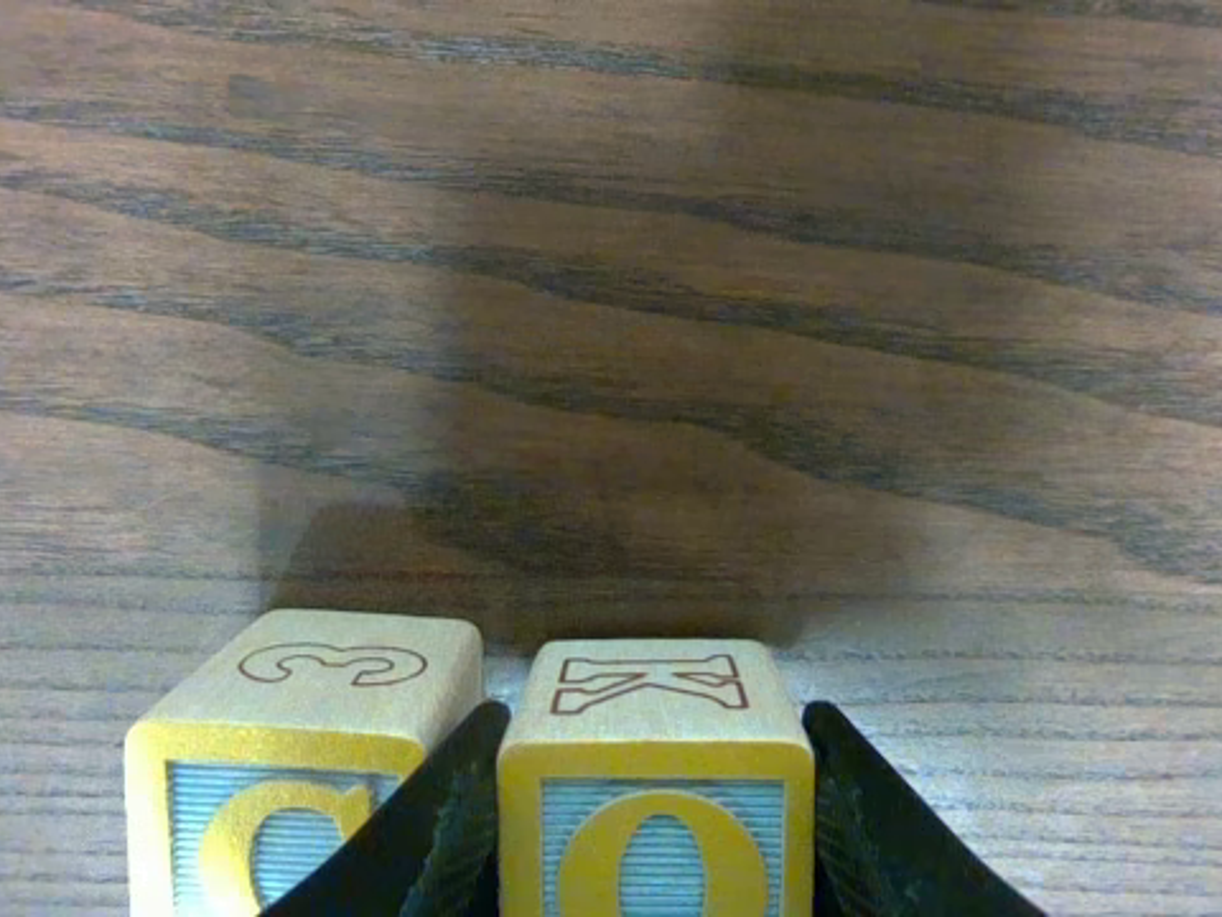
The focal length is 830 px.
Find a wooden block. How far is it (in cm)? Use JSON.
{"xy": [655, 752], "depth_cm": 7.6}
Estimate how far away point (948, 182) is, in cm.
10.0
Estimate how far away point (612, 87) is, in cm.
9.7
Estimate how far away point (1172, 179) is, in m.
0.10
